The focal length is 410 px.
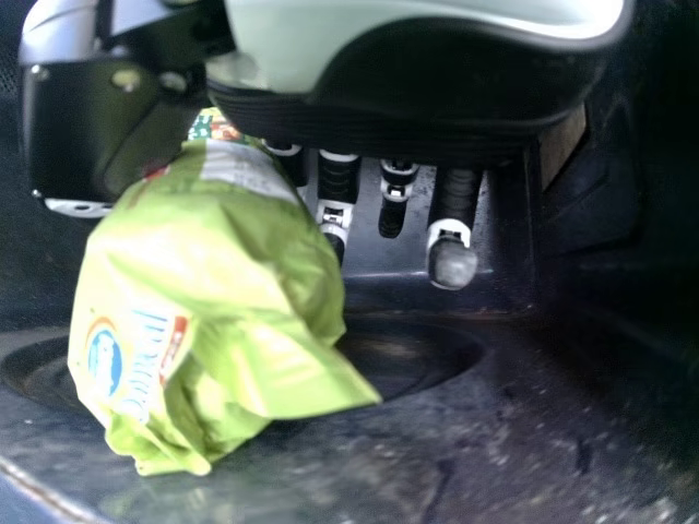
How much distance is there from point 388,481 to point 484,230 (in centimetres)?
27.4

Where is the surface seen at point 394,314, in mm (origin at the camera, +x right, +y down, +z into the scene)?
(12, 46, 310)

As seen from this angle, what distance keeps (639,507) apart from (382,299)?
286mm

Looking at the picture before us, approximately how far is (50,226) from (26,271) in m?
0.038

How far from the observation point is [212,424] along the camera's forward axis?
0.074 meters

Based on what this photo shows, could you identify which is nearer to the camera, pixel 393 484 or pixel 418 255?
pixel 393 484

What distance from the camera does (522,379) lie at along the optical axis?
0.116 m

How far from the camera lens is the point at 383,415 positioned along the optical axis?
96 millimetres

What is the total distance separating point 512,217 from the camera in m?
0.303

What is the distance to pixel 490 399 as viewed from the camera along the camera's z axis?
102mm

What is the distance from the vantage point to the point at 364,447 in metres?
0.078

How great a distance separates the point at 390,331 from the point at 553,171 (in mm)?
143

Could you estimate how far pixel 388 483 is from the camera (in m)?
0.064

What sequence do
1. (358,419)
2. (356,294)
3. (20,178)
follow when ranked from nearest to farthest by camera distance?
(358,419) → (20,178) → (356,294)

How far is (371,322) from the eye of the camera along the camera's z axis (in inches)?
11.50

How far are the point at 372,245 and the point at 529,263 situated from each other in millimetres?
127

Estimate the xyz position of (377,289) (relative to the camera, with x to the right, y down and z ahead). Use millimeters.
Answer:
(-2, 28, 334)

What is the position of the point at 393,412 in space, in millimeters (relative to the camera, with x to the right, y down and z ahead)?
(4, 39, 98)

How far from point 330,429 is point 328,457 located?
14mm

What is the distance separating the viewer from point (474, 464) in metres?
0.066

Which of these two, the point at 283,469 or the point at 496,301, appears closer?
the point at 283,469

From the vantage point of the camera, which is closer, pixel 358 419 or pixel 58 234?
pixel 358 419

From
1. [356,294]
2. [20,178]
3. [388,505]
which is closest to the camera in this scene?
[388,505]
